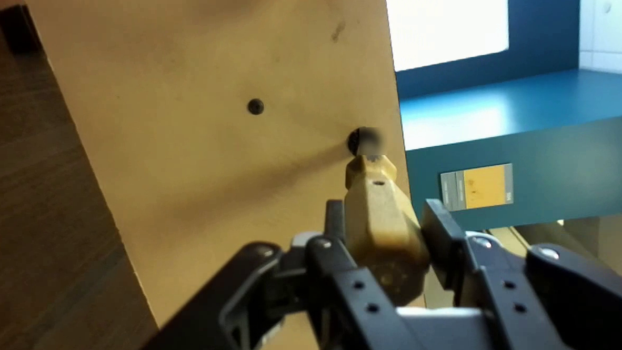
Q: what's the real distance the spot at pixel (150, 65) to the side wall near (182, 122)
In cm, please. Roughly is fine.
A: 5 cm
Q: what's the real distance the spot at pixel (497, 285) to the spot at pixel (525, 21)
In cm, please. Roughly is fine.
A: 387 cm
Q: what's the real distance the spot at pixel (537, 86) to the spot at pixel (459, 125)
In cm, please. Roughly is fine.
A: 111 cm
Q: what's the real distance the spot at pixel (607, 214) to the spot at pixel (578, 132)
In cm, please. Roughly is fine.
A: 53 cm
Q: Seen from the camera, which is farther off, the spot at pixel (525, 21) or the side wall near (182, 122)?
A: The spot at pixel (525, 21)
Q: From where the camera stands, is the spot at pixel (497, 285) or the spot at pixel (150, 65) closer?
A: The spot at pixel (497, 285)
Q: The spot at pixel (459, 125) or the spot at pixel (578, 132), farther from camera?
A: The spot at pixel (459, 125)
